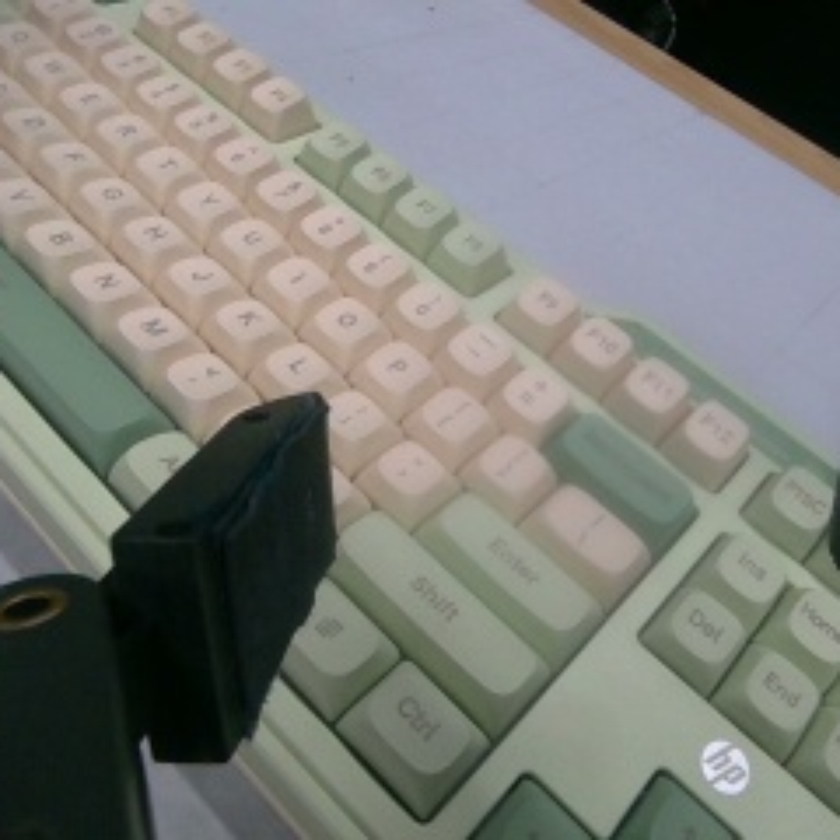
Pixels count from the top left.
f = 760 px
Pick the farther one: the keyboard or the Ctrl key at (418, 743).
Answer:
The keyboard.
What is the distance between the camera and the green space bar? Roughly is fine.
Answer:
6 in.
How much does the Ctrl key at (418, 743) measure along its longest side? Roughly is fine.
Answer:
1 in.
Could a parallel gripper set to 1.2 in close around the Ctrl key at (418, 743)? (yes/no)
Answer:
Yes.
